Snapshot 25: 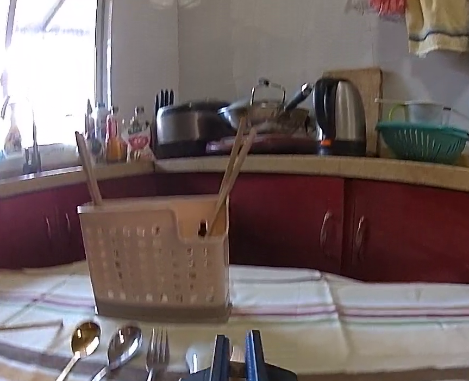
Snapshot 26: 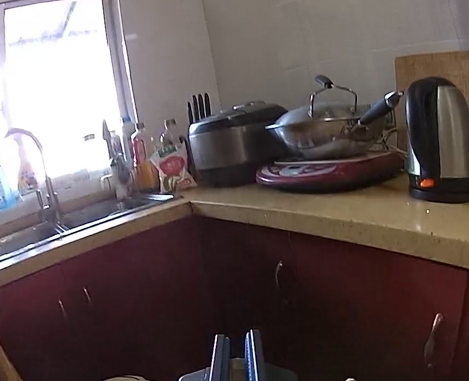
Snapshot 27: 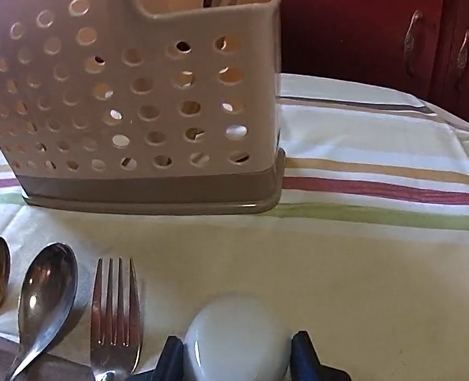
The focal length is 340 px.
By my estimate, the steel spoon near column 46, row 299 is 0.131 meters from the camera.
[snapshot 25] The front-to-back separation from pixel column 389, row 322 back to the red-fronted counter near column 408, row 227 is 0.261 meters.
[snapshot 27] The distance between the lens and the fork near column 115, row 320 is 0.130 meters.
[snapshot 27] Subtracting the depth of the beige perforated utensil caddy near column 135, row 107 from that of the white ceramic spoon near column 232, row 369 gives -0.050 meters.
